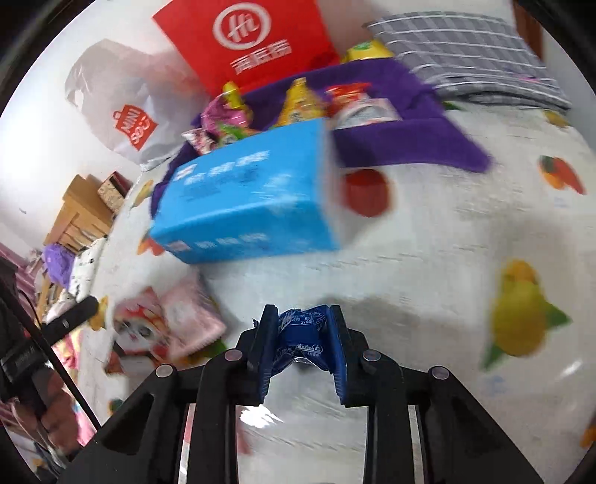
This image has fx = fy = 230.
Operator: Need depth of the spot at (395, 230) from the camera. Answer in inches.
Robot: Looks like 6.0 in.
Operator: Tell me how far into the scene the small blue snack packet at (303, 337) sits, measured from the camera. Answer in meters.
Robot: It's roughly 0.100 m from the lens.
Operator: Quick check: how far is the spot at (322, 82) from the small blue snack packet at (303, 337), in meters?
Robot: Estimated: 0.347 m.
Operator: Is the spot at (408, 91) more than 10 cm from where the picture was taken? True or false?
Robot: true
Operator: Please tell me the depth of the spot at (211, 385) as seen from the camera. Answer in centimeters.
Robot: Depth: 5.8 cm.
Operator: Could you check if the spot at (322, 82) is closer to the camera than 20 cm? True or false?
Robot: false
